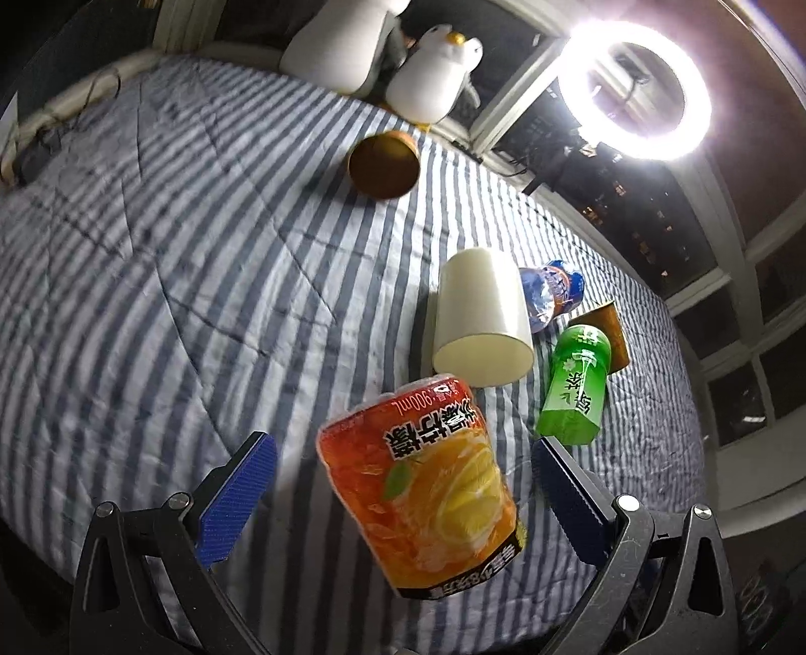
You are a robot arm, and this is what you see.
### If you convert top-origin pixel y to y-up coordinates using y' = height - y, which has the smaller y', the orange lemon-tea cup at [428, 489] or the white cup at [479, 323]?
The orange lemon-tea cup

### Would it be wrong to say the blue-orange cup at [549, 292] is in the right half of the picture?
No

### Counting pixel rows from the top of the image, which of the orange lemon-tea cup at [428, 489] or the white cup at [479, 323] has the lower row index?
The white cup

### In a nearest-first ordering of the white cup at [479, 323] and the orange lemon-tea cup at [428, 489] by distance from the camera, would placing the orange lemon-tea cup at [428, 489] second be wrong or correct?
Wrong

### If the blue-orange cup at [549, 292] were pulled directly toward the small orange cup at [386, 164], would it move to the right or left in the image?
Left

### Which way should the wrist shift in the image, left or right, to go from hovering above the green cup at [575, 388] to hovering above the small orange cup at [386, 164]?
Left

